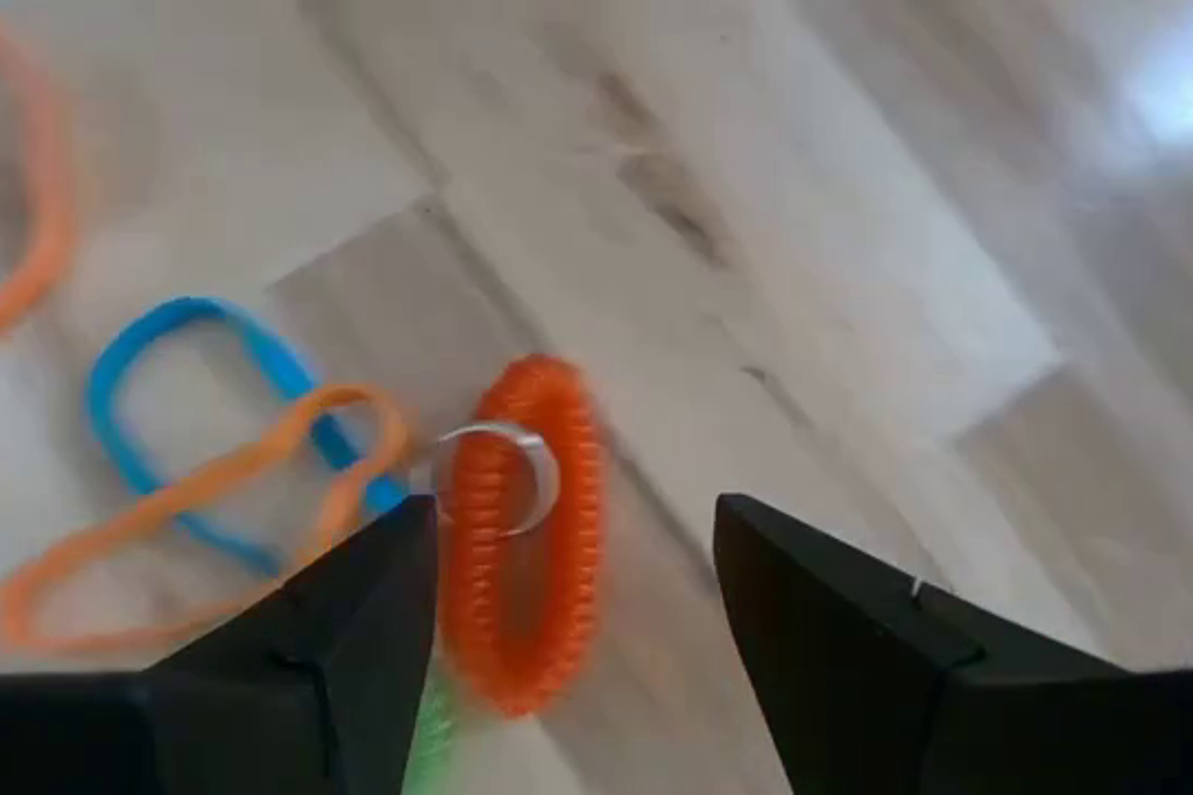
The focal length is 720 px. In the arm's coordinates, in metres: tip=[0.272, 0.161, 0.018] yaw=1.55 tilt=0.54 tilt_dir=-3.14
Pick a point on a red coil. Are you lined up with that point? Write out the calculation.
Red coil: pixel (520, 665)
Going straight down, the gripper lands at: (584, 517)
Error right in the picture ≈ -0.011 m
Error up in the picture ≈ -0.025 m
Picture right, in the arm's axes = (cos(yaw), sin(yaw)) = (cos(1.55), sin(1.55)) = (0.021, 1.000)
Picture up, in the arm's axes = (-sin(yaw), cos(yaw)) = (-1.000, 0.021)
Move = error right × picture right + error up × picture up = -0.011 × (0.021, 1.000) + (-0.025) × (-1.000, 0.021) = (0.025, -0.012) m
Goal = tip + move = (0.272, 0.161) + (0.025, -0.012) = (0.297, 0.149) m
Distance to move = √(0.025² + (-0.012)²) = 0.028 m
Lined up (within 0.02 m)? 0.028 ≥ 0.02, so no
